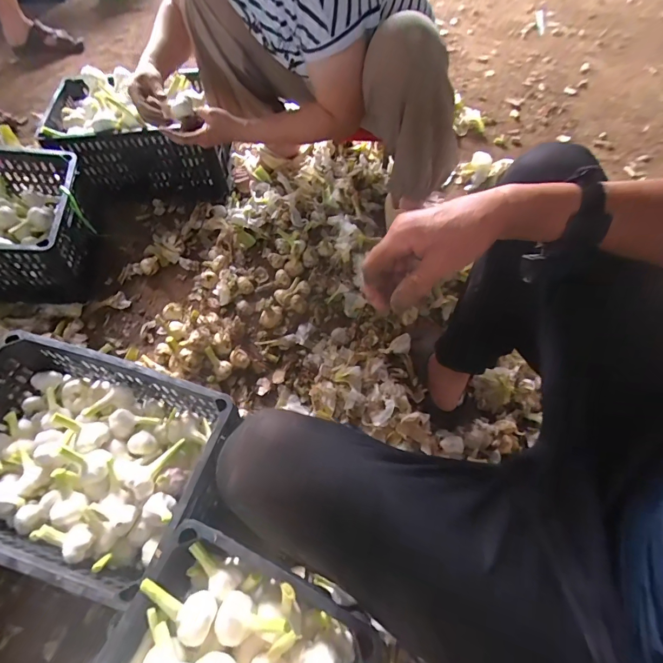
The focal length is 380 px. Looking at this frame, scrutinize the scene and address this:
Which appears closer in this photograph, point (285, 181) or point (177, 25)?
point (177, 25)

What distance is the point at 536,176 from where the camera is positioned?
0.491 metres

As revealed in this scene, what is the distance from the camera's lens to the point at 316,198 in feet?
3.511

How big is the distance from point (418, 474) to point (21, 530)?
25.11 inches

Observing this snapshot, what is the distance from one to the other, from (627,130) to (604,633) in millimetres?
1907

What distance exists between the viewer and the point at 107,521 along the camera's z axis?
0.568m

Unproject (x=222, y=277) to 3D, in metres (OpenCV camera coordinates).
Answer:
(-0.275, -0.137, 0.946)

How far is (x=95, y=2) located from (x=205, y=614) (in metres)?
2.494

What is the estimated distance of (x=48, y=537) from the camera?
1.717ft

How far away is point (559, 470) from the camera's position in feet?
1.195

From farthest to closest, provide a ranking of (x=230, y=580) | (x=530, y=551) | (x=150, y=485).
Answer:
(x=150, y=485)
(x=230, y=580)
(x=530, y=551)

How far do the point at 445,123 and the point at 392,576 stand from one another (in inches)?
30.74

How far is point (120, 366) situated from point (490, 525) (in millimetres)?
593

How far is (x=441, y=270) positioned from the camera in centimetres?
33.2

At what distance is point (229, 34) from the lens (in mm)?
774

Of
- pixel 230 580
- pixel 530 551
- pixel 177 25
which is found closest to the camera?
pixel 530 551

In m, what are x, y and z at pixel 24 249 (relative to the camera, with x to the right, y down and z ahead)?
(-0.632, -0.168, 0.771)

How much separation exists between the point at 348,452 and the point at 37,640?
0.705m

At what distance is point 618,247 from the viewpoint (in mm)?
364

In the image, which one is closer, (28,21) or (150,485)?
(150,485)

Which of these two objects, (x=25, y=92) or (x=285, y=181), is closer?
(x=285, y=181)

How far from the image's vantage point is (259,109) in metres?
0.914

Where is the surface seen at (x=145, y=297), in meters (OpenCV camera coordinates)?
(-0.489, -0.090, 0.986)
